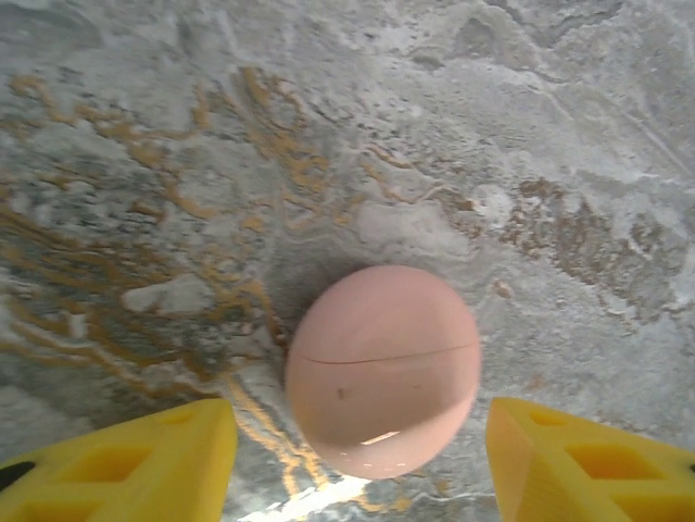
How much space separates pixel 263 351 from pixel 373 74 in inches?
2.83

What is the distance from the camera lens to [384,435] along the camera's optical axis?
91 millimetres

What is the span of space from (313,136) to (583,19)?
4.29 inches

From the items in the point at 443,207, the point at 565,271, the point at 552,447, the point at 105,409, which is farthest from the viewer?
the point at 565,271

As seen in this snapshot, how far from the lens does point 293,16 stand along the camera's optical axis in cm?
9.4

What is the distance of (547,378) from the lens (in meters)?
0.15

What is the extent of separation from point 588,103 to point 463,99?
5.9 centimetres

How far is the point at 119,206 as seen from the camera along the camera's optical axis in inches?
3.21

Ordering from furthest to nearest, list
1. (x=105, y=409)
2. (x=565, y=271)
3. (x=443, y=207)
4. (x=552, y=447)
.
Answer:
1. (x=565, y=271)
2. (x=443, y=207)
3. (x=105, y=409)
4. (x=552, y=447)

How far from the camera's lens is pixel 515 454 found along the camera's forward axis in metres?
0.07

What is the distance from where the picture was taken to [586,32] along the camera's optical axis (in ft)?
0.47

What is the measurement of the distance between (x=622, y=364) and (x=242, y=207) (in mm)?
171

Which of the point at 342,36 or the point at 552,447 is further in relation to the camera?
the point at 342,36

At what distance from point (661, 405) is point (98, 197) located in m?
0.24

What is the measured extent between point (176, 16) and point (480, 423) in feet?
0.45

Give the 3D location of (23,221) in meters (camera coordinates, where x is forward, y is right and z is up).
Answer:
(0.075, -0.057, 0.007)

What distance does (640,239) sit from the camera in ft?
0.57

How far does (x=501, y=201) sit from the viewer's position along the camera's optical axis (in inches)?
5.16

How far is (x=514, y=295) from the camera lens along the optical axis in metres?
0.14

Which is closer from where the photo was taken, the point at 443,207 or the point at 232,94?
the point at 232,94

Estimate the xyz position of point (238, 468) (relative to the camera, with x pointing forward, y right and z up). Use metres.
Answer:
(0.099, -0.025, -0.048)

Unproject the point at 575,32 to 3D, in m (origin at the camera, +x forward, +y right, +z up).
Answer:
(0.139, 0.076, 0.075)

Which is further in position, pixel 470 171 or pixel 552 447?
pixel 470 171
